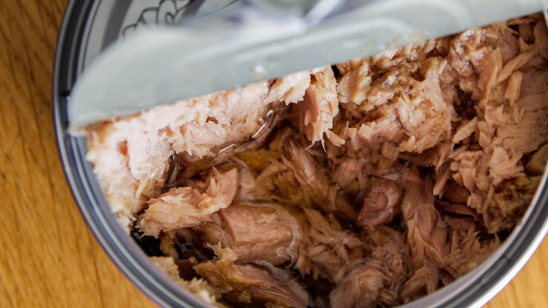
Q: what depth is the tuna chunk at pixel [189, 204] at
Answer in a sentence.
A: Seen from the camera, the tuna chunk at pixel [189, 204] lies at a depth of 11.7 cm.
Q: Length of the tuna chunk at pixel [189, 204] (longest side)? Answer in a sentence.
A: Measured end to end, the tuna chunk at pixel [189, 204] is approximately 1.8 cm.
